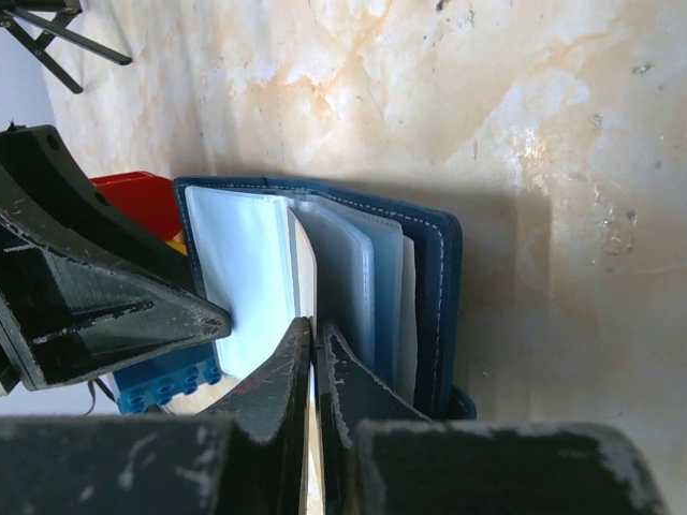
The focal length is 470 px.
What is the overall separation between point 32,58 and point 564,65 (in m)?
0.785

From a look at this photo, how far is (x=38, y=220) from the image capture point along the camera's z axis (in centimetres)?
17.4

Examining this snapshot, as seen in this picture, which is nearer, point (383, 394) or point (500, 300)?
point (383, 394)

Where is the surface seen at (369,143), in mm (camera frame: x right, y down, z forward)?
(8, -33, 137)

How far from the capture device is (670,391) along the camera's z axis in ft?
0.286

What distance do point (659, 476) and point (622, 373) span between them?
2.1 centimetres

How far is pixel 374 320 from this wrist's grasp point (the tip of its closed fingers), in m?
0.023

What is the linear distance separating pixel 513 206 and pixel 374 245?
1.56 inches

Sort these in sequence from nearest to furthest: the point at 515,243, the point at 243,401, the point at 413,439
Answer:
the point at 413,439 → the point at 243,401 → the point at 515,243

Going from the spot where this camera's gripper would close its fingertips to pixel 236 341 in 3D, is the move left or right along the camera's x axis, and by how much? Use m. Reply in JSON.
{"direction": "left", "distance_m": 0.041}

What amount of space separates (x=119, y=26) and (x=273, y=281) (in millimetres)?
236

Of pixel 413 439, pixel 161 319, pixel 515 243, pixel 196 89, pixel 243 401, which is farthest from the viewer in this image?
pixel 196 89

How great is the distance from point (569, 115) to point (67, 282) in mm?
190

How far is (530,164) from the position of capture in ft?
0.324

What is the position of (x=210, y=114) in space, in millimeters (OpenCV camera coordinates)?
(-63, -68, 218)

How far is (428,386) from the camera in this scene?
12.4cm

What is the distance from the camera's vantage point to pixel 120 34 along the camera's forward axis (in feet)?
0.991

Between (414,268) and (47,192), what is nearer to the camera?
(414,268)

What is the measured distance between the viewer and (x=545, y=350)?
0.106 meters

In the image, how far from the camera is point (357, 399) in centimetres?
8.2

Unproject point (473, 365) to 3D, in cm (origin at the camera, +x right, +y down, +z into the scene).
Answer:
(3.5, 2.9, 12.5)

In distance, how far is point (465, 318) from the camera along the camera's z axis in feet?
0.403

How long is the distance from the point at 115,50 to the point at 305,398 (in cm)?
32.5

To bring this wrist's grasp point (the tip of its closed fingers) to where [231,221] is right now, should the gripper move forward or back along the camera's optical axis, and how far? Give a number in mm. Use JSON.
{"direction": "forward", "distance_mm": 36}

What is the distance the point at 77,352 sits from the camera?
0.201 meters

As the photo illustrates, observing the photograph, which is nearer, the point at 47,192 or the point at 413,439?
the point at 413,439

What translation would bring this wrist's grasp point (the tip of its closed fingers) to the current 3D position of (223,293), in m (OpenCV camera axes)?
(-0.044, -0.006, 0.055)
